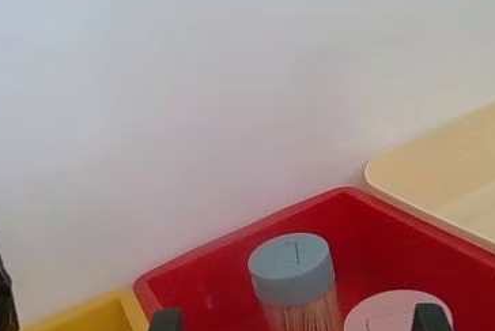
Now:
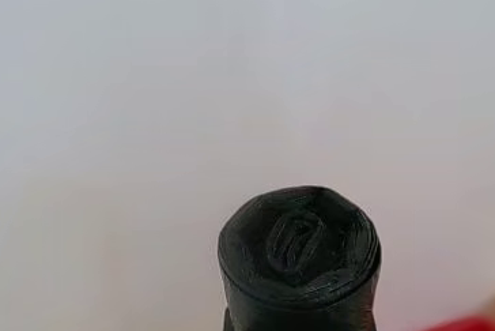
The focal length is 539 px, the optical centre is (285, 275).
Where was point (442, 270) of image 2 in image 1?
[285, 140]
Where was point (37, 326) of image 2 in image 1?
out of view
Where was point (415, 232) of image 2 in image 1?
[235, 96]
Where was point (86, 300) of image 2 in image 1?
out of view
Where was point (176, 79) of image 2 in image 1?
out of view
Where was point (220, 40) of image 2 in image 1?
out of view
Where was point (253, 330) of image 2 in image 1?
on the gripper
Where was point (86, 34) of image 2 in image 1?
out of view
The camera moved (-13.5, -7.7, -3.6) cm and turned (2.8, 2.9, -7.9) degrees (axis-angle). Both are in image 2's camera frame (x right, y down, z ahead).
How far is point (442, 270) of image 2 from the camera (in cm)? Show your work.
In image 1: (285, 140)
Lens distortion: small
Without the rotation = (285, 140) rotated by (-2.8, -2.9, 7.9) degrees = (274, 167)
Shift in x = 274 - 442 = -168 px
Pixels from centre = 274 - 285 = -11 px
Depth = (focal length × move right - pixels from centre × move ahead) / shift = (539 × (-13.5) - (-11) × (-3.6)) / (-168) = (-7276.5 - 39.6) / (-168) = -7316.1 / (-168) = 43.5 cm
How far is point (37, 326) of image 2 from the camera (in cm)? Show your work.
In image 1: out of view, so can't triangulate
Depth ≈ 30.9 cm
